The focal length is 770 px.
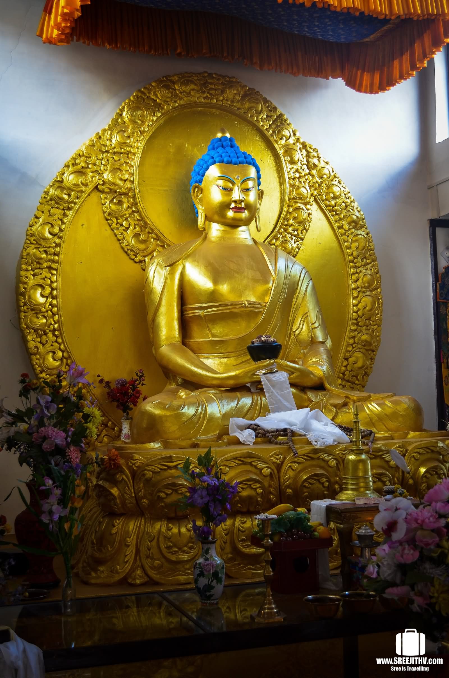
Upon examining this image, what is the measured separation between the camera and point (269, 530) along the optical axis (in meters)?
2.94

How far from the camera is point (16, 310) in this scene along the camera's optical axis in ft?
16.8

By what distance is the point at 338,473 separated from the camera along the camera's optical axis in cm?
416

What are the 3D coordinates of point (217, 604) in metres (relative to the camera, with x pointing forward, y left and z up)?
(3.00, 0.03, -1.03)

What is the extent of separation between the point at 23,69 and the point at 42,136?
0.47 m

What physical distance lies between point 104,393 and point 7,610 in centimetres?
236

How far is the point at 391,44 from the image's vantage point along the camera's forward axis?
5430mm

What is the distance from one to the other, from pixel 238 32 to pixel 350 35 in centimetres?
81

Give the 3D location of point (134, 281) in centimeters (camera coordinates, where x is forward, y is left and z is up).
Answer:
(551, 64, 41)

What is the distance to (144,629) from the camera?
2.62 meters

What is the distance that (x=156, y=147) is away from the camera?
223 inches

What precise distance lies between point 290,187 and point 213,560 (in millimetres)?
3545

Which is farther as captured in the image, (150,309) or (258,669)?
(150,309)

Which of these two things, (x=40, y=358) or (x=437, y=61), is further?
(x=437, y=61)

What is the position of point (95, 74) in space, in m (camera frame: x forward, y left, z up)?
(5.52, 0.92, 1.89)

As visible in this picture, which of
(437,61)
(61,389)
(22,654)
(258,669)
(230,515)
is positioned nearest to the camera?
(22,654)

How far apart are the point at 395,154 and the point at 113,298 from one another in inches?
104

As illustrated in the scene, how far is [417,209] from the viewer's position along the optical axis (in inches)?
250

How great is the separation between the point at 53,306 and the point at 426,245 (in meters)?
3.11

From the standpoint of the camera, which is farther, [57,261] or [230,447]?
[57,261]

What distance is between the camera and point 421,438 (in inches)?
173

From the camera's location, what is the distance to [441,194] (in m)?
6.25

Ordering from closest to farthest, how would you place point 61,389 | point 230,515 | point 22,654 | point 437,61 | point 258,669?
point 22,654 < point 258,669 < point 230,515 < point 61,389 < point 437,61
